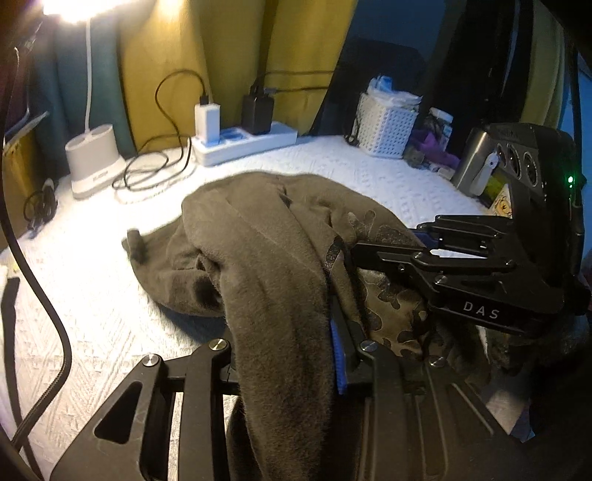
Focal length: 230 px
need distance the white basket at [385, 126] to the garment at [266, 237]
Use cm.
Roughly 37.9 centimetres.

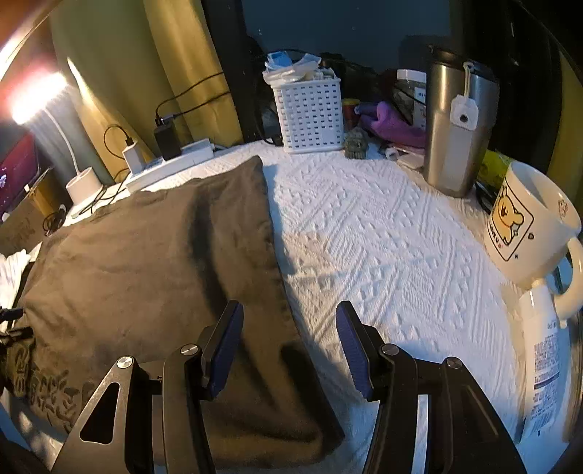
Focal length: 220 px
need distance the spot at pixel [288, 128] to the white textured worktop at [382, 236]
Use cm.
Roughly 21.8 centimetres.

